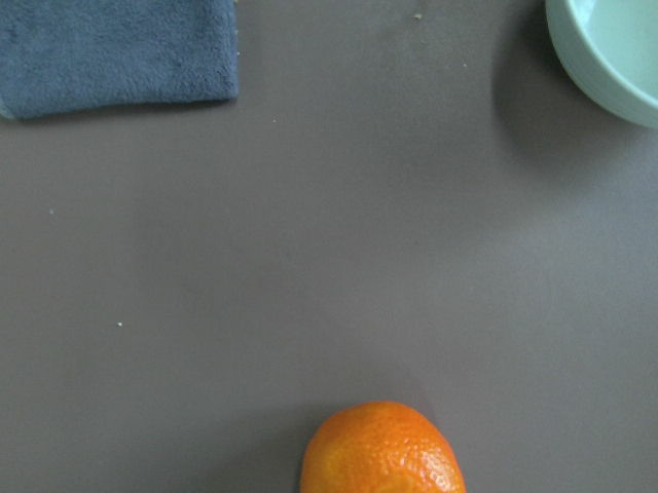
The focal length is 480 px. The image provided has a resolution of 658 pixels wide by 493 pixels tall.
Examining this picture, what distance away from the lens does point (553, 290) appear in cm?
24.0

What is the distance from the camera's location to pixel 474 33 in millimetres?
247

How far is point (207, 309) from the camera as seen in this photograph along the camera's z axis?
9.52 inches

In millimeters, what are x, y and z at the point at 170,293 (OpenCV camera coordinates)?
(-82, 25, 243)

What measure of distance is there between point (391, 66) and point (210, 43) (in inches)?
3.63

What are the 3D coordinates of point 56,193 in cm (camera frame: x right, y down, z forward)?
(-14.2, -2.7, 24.6)

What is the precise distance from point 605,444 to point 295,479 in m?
0.15

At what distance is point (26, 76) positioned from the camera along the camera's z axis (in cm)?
23.4

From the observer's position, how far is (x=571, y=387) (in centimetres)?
23.8

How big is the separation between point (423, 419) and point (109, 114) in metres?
0.22

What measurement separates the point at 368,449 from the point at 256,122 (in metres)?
0.16

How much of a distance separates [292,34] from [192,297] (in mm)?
146

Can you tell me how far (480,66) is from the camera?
0.25 meters

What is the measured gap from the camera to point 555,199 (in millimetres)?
242

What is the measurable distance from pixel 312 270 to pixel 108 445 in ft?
0.44

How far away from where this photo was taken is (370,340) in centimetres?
24.0

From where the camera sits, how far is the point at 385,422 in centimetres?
19.7

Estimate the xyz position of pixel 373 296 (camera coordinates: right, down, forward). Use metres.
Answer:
(0.022, 0.026, 0.241)
